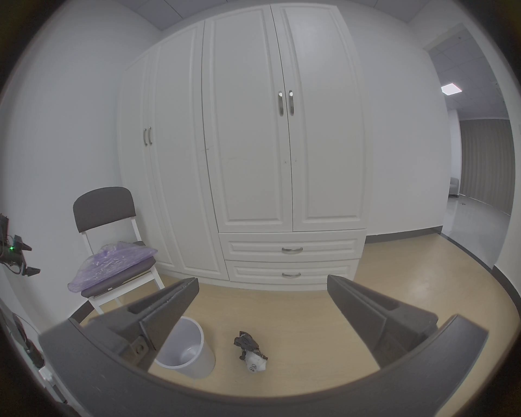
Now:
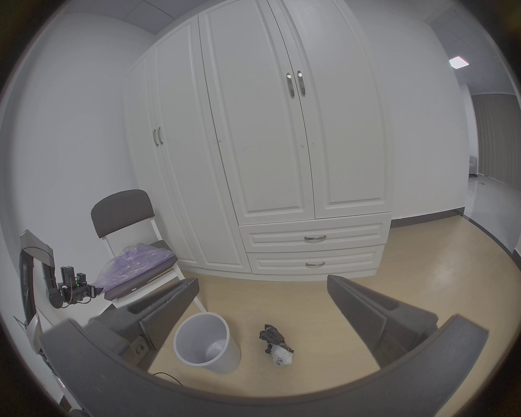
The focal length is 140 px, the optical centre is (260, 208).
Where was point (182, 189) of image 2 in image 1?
[166, 192]
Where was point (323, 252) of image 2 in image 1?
[299, 263]
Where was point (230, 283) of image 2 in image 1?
[207, 289]
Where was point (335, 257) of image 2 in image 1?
[311, 269]
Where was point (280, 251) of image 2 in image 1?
[258, 260]
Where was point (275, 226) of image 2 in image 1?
[253, 236]
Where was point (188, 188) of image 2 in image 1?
[172, 191]
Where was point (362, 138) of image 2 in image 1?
[343, 158]
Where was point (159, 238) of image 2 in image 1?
[139, 238]
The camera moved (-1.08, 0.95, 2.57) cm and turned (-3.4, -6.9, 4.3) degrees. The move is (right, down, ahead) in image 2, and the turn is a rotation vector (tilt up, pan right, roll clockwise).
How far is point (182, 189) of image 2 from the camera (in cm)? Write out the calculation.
In image 1: (166, 192)
Lens distortion: too large to triangulate
Depth ≈ 76.6 cm
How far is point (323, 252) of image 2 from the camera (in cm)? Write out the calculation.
In image 1: (299, 263)
Lens distortion: small
With the camera's turn undone = (299, 263) rotated by (3.4, 6.9, -4.3) degrees = (321, 252)
Disparity in x = 321 − 323 = -2 px, too small to triangulate
Depth ≈ 69.6 cm
